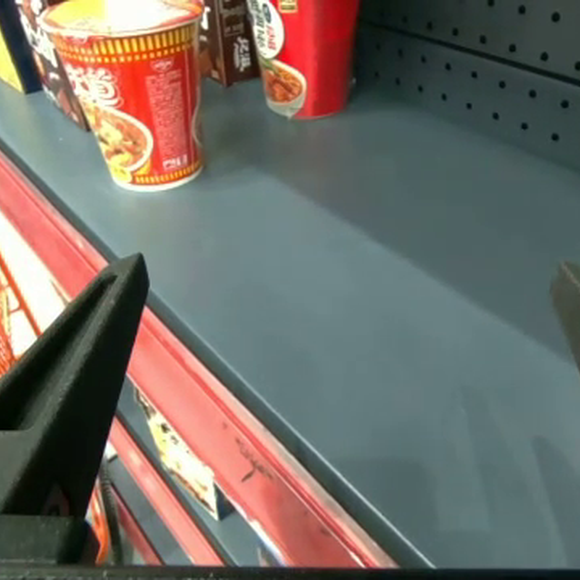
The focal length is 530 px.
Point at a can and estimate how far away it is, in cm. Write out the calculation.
Position in the image: (305, 29)
Edge pixels: (258, 59), (350, 59)
Size in pixels = 350 - 258 = 92 px
Physical size ~ 7.9 cm
Depth = focal length * physical size / size in pixels = 530 * 7.9 / 92 = 45.5 cm
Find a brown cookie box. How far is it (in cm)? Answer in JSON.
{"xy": [226, 42], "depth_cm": 50.0}
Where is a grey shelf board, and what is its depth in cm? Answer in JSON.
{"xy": [366, 239], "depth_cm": 35.0}
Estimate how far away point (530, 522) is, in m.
0.215
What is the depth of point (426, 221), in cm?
36.1
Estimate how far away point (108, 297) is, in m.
0.106
